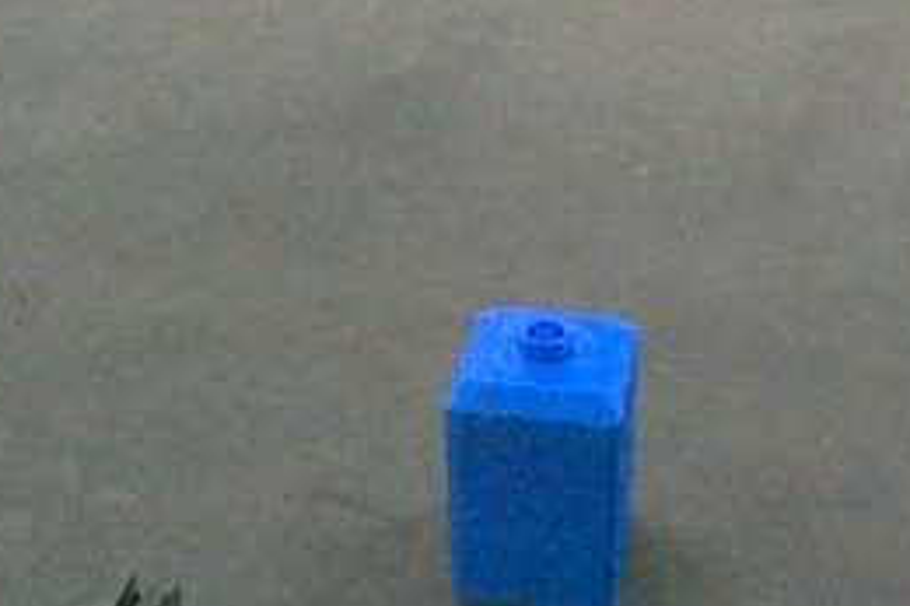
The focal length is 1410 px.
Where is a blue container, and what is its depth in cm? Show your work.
Location: (544, 380)
Edges: (450, 459), (632, 467)
Apparent span = sqrt((632 - 450)**2 + (467 - 459)**2) = 182 px
Physical span ~ 4.7 cm
Depth = focal length * physical span / apparent span = 1410 * 4.7 / 182 = 36.4 cm
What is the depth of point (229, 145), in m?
0.64
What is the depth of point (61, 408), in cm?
46.1
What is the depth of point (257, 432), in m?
0.45
